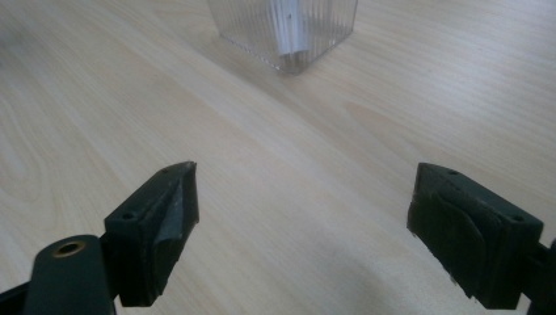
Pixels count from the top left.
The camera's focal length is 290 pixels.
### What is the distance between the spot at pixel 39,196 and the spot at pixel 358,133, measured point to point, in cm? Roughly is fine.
22 cm.

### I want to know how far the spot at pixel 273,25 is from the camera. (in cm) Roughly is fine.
20 cm.

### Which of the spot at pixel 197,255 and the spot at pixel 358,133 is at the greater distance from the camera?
The spot at pixel 358,133.

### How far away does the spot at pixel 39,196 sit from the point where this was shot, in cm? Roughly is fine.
19 cm.

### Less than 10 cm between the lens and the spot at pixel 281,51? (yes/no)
No.

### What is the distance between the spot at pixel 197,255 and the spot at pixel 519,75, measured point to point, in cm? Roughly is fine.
25 cm.

